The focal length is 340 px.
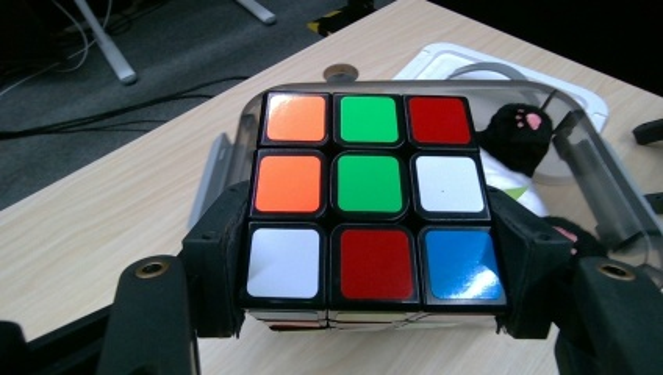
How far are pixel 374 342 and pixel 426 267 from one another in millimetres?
219

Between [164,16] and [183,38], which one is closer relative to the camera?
[183,38]

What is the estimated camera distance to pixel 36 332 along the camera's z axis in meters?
0.284

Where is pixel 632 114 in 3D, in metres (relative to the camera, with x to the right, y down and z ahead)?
(0.364, -0.089, 0.408)

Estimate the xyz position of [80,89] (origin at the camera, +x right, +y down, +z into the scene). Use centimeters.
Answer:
(-112.3, -43.9, 150.5)

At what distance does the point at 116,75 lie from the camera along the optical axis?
5.112ft

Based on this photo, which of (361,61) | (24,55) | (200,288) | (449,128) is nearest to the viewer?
(200,288)

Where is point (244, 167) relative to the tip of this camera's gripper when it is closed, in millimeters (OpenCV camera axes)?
(-66, -20, 108)

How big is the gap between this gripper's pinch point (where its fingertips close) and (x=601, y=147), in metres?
0.200

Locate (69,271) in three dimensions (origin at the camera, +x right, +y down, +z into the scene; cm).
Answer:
(-24.6, 7.8, 31.6)

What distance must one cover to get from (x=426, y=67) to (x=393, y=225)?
438 millimetres

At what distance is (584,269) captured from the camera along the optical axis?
0.064 m

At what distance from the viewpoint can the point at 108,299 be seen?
0.298 meters

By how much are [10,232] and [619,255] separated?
51.7 centimetres

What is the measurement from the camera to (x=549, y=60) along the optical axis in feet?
1.559

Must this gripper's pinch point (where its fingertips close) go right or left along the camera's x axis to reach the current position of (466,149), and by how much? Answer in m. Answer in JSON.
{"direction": "right", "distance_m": 0.027}

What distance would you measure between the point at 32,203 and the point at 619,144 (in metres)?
0.653

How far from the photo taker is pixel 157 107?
141.8cm

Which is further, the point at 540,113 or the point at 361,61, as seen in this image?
the point at 361,61

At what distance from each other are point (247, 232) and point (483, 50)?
524 millimetres

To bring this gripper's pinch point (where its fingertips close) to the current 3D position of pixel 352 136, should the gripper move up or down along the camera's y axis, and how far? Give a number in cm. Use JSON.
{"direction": "up", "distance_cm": 2.2}

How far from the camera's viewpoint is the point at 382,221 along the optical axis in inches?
3.25

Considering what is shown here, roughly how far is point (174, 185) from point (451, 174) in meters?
0.348

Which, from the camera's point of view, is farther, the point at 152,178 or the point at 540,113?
the point at 152,178

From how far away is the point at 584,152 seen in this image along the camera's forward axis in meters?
0.226

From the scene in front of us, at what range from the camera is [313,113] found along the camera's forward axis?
3.84 inches

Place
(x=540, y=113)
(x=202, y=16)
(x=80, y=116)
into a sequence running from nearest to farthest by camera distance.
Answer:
1. (x=540, y=113)
2. (x=80, y=116)
3. (x=202, y=16)
